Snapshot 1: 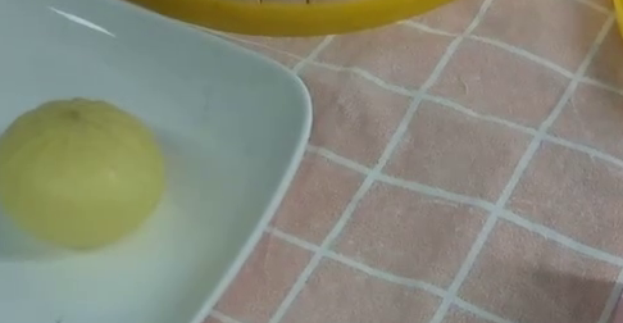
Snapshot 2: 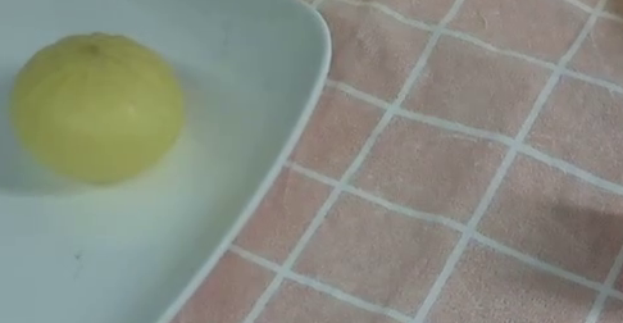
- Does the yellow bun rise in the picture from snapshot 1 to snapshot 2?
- yes
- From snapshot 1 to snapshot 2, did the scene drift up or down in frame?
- up
